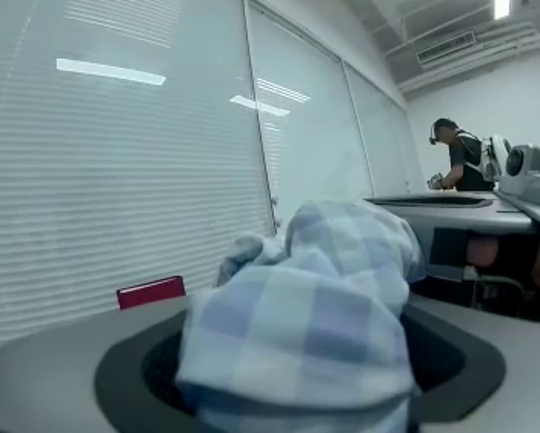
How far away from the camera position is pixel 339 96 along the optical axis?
158.1 cm

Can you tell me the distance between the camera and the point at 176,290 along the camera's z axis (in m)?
0.631

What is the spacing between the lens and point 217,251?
2.607 feet

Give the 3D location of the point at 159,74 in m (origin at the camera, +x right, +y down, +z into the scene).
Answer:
(-0.402, -0.476, 0.697)

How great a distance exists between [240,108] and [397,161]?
218.1cm

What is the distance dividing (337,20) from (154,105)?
226.8cm

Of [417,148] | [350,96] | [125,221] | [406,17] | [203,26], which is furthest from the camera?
[417,148]

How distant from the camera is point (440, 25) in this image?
2127 mm

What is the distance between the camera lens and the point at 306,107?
1260 millimetres

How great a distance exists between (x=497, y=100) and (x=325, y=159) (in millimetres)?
3763

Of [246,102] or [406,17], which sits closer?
[246,102]

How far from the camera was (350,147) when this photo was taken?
155.9 centimetres

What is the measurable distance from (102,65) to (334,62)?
1.731 metres

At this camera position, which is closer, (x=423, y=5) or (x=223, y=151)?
(x=223, y=151)

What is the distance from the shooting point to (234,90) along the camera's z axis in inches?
35.77

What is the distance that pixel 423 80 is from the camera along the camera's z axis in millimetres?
3042

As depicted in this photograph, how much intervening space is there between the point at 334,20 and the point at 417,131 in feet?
8.611

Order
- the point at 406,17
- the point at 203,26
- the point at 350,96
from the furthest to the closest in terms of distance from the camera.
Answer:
the point at 406,17
the point at 350,96
the point at 203,26

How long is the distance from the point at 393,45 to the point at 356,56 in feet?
5.216

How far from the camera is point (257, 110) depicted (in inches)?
38.70

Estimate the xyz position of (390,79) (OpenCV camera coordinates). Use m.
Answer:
(1.775, -2.052, 2.826)

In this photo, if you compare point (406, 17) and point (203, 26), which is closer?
point (203, 26)

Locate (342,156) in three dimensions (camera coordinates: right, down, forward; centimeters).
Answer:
(47.8, -39.7, 145.8)
